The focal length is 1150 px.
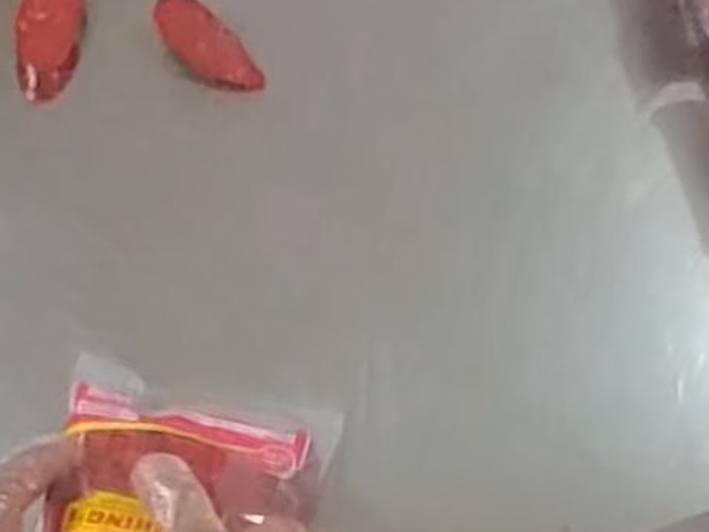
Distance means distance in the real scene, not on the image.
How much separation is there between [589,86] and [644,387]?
0.19m

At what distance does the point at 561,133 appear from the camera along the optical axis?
684 millimetres

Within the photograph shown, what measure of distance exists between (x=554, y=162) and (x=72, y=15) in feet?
1.04

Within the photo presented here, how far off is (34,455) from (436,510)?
0.688 ft

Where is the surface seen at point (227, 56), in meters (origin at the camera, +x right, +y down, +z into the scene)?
(-0.078, -0.129, 0.714)

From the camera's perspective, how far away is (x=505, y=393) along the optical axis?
0.63 m

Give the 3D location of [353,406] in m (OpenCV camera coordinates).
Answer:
(0.000, 0.077, 0.623)

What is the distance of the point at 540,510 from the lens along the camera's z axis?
0.61m

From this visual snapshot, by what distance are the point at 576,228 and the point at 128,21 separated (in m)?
0.31

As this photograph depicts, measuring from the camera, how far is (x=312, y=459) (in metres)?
0.60

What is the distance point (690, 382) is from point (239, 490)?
0.842 ft

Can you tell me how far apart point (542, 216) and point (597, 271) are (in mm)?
46

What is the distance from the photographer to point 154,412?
1.969 ft

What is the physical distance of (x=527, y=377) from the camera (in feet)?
2.07

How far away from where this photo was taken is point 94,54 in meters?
0.73

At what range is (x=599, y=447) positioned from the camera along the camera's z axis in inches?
24.30

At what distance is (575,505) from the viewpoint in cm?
60.6

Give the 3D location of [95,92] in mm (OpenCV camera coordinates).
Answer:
(-160, -107, 718)
